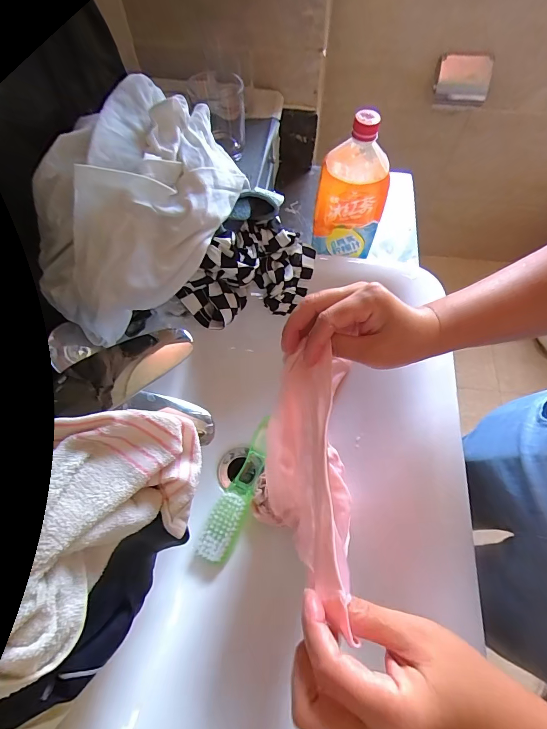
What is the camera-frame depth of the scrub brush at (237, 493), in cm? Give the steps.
Edges: (267, 421), (203, 560)
True size across the view ≈ 19.5 cm
Apparent size = √((267 - 203)² + (560 - 421)²) = 153 px
Focal length ≈ 350 px
Depth = focal length × true size / apparent size = 350 × 19.5 / 153 = 44.6 cm
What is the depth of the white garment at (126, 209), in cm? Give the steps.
Edges: (40, 287), (210, 117)
True size across the view ≈ 23.8 cm
Apparent size = √((210 - 40)² + (287 - 117)²) = 240 px
Depth = focal length × true size / apparent size = 350 × 23.8 / 240 = 34.7 cm
